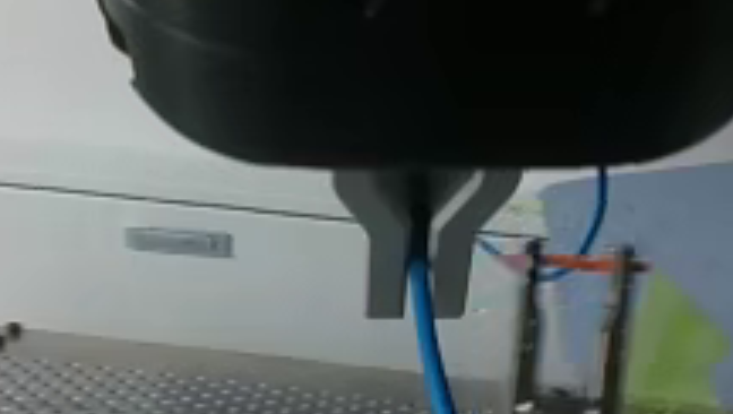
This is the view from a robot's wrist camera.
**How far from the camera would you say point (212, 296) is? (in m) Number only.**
1.16

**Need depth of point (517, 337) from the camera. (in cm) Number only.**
29

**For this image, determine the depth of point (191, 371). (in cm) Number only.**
65

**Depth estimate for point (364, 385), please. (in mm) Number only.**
664

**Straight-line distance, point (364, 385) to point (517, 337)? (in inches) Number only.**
15

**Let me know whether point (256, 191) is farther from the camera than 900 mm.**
yes

